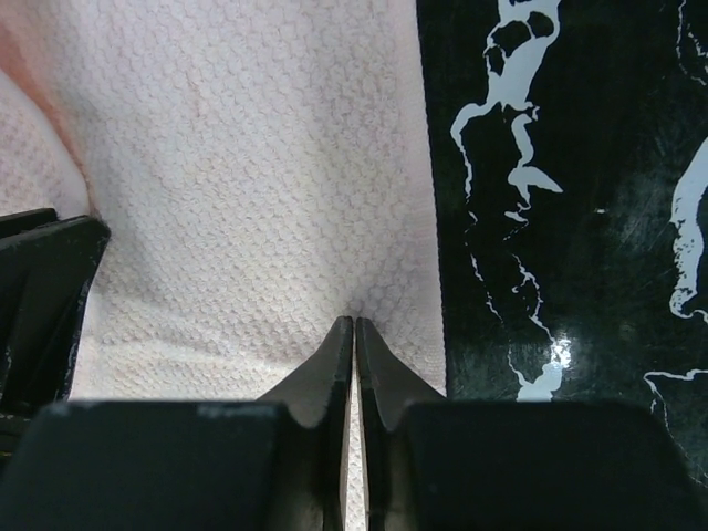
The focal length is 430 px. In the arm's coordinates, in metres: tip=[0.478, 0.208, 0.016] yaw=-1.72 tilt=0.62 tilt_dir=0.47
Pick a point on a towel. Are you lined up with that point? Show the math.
Towel: pixel (241, 137)
Spot straight below the gripper: (356, 322)
Offset right in the image ≈ -0.038 m
Offset up in the image ≈ 0.061 m
Image right, in the arm's axes = (cos(yaw), sin(yaw)) = (cos(-1.72), sin(-1.72)) = (-0.149, -0.989)
Image up, in the arm's axes = (-sin(yaw), cos(yaw)) = (0.989, -0.149)
Move = offset right * image right + offset up * image up = -0.038 * (-0.149, -0.989) + 0.061 * (0.989, -0.149) = (0.066, 0.028) m
Goal = tip + move = (0.478, 0.208) + (0.066, 0.028) = (0.544, 0.236) m
Distance to move = sqrt(0.066^2 + 0.028^2) = 0.072 m
Lined up (within 0.02 m)? 0.072 >= 0.02, so no
